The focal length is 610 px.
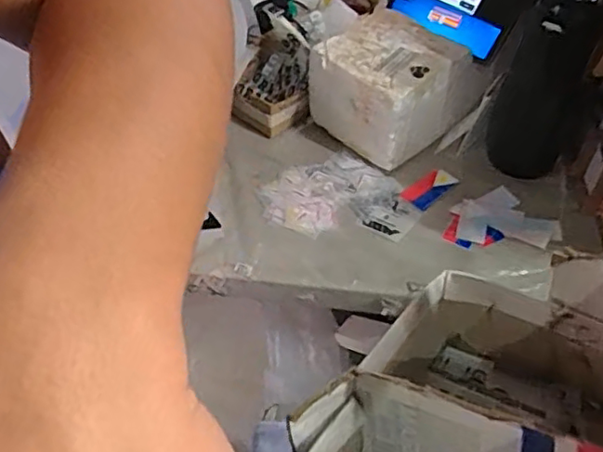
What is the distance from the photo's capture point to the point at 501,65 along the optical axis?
0.684 meters

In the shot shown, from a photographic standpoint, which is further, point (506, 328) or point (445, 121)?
point (445, 121)

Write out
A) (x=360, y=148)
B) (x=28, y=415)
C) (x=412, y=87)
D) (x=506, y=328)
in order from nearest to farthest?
1. (x=28, y=415)
2. (x=506, y=328)
3. (x=412, y=87)
4. (x=360, y=148)

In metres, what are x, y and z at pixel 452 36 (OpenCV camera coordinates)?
(0.177, -0.224, 0.720)

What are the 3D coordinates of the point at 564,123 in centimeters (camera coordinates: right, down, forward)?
(30.2, -11.8, 70.3)

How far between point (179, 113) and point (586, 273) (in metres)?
0.167

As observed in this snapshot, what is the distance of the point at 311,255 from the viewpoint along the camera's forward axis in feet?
2.130

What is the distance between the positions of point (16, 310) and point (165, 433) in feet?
0.138

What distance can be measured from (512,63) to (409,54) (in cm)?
11.3

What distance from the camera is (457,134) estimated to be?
0.733 meters

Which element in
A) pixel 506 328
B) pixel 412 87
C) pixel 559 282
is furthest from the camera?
pixel 412 87

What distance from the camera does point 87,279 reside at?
140 mm

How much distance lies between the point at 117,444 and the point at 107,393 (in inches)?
0.42

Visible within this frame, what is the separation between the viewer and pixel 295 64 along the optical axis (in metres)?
0.770

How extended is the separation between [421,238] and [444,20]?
27.2cm

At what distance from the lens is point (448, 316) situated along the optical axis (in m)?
0.294

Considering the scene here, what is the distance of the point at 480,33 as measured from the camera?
2.305 ft

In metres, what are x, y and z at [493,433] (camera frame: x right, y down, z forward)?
(0.066, 0.072, 0.213)

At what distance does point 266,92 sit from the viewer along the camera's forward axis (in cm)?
78.9

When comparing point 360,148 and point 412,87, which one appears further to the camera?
point 360,148

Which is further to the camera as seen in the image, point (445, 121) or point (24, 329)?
point (445, 121)

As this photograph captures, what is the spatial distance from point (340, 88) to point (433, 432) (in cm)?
52.8

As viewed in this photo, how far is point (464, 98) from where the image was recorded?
0.710 metres
